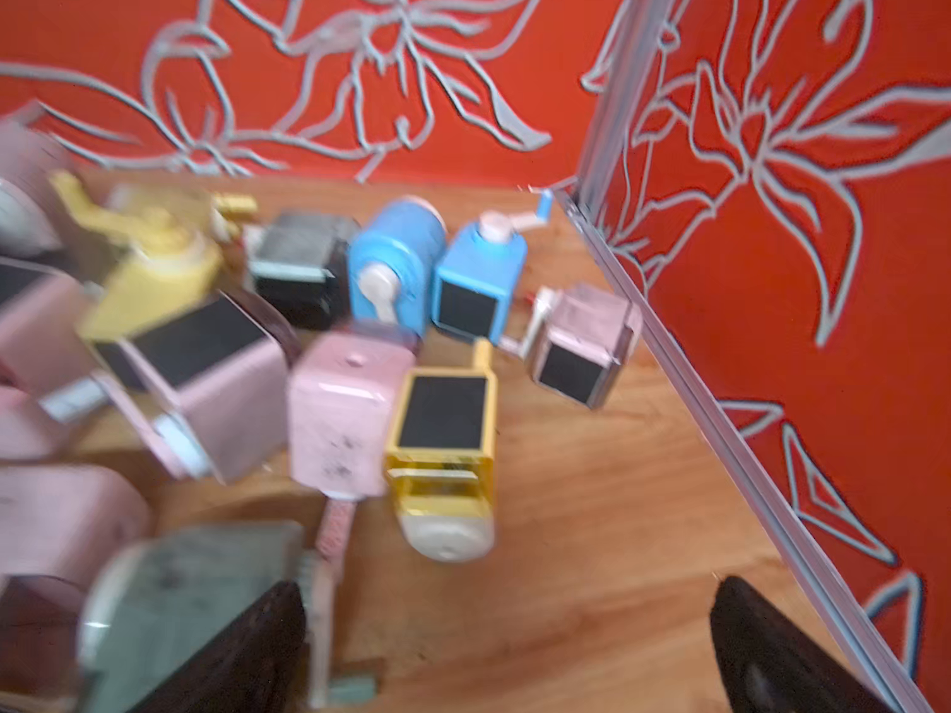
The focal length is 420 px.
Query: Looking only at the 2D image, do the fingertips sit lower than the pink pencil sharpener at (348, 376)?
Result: yes
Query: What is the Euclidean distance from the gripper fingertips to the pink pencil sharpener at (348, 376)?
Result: about 14.1 cm
